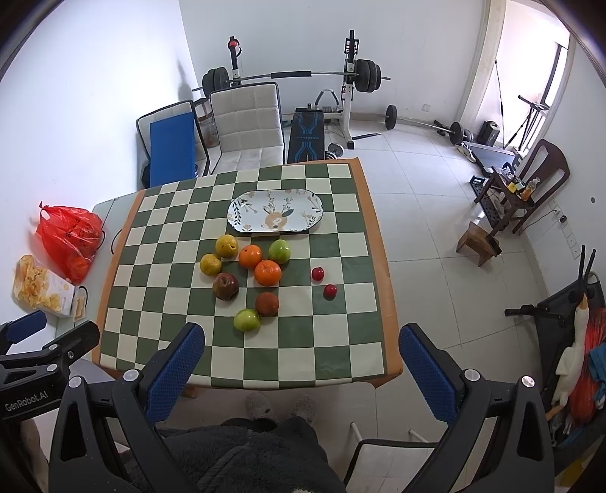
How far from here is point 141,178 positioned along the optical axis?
44.96 inches

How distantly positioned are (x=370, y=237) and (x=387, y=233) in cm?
93.6

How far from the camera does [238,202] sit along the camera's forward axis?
665 millimetres

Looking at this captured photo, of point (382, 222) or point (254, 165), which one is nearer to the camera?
point (254, 165)

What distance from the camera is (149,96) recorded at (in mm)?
1041

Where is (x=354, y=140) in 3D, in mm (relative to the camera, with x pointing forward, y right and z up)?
(2000, 513, 1115)

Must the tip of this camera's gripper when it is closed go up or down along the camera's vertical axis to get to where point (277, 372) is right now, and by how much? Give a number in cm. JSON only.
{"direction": "down", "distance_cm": 20.9}

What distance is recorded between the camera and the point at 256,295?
54.4cm

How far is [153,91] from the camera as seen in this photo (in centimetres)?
106.3

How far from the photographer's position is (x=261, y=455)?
0.784ft

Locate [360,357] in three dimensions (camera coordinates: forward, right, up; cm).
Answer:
(46.4, 13.0, -21.8)

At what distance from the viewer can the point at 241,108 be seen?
108.0cm

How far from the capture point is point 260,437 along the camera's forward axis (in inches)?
12.00

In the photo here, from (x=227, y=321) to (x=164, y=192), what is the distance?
565mm

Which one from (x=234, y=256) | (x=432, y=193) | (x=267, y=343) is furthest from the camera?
(x=432, y=193)

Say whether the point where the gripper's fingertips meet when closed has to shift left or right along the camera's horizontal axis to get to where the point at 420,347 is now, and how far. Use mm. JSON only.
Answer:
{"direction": "right", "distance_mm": 52}

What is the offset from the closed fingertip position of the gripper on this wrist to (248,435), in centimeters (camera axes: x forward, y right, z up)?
(17.4, -9.0, -26.2)

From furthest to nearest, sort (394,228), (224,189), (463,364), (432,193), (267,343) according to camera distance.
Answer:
(432,193) > (394,228) > (463,364) > (224,189) > (267,343)

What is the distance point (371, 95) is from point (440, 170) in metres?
1.057

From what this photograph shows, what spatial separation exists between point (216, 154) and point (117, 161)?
650 millimetres

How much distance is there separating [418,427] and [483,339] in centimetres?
68.7

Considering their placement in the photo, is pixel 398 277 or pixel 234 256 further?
pixel 398 277

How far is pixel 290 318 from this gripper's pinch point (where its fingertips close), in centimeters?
40.0

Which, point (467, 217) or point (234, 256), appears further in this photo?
point (467, 217)

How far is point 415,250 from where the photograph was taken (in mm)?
1393

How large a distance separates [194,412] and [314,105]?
268.6 cm

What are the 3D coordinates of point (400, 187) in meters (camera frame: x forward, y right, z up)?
(1.672, 0.789, 0.550)
